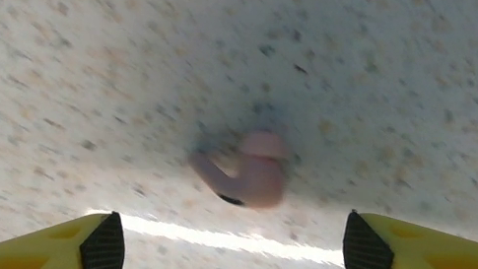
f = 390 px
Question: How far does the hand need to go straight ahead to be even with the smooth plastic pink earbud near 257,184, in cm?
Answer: ~2.9 cm

